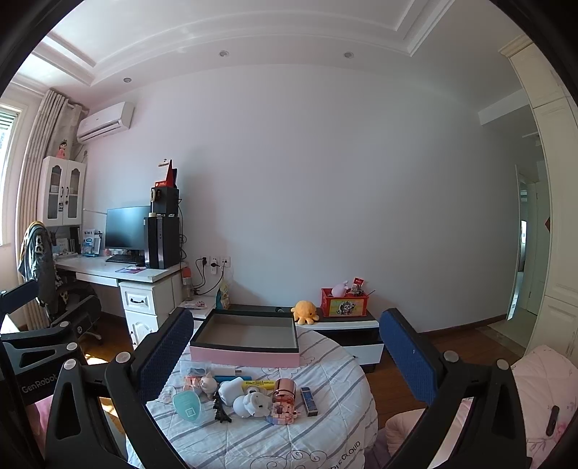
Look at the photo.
depth to the rose-gold cylinder located at <284, 389> (centimeters)	38
the red toy box located at <343, 305> z distance from camera (centimeters)	153
camera-to-small dark box located at <309, 396> distance (centimeters)	38
further back: the yellow plush located at <305, 310> or point <294, 261>	point <294, 261>
the striped quilted cover located at <325, 433> distance to camera (centimeters)	28
dist the red toy box located at <343, 305> to the low cabinet located at <347, 325> (centimeters)	17
depth at the low cabinet located at <347, 325> (centimeters)	141
deeper of the teal oval case located at <188, 408> and point <375, 69>	point <375, 69>
